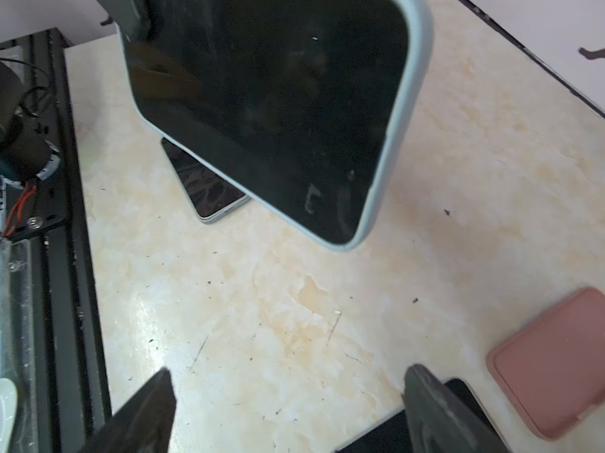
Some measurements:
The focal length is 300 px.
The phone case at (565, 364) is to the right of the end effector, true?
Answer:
Yes.
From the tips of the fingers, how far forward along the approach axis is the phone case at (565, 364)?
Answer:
14.0 centimetres.
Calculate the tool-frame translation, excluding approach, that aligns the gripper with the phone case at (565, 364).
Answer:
Right: 26.5 centimetres, down: 16.2 centimetres.
